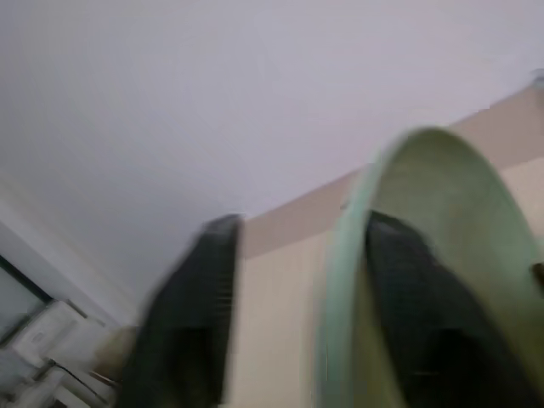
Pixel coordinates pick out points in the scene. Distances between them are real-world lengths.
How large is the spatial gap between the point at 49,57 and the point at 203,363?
971mm

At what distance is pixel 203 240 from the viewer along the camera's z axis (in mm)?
79

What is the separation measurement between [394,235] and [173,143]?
0.80 m

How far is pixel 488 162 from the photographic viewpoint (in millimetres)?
157

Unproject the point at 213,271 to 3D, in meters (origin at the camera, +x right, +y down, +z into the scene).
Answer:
(-0.011, 0.014, 0.071)

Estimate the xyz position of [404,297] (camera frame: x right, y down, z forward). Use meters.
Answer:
(0.028, 0.019, 0.068)

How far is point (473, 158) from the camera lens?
15.2 centimetres

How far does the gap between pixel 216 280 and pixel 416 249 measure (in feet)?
0.14

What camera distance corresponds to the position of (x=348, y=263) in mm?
81

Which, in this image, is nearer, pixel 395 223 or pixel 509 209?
pixel 395 223

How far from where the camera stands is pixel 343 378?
0.239 feet

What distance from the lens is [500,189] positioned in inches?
6.34

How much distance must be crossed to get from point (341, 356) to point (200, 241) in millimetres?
41

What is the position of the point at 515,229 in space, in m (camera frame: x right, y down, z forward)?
(0.122, 0.012, 0.163)

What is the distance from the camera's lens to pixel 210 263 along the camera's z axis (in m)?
0.07

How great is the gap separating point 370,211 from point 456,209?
84 millimetres

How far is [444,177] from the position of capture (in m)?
0.14

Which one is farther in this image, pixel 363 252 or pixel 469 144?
pixel 469 144

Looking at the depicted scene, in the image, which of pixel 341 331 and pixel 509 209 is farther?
pixel 509 209

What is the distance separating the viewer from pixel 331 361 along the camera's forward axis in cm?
7.3

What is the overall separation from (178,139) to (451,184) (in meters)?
0.73
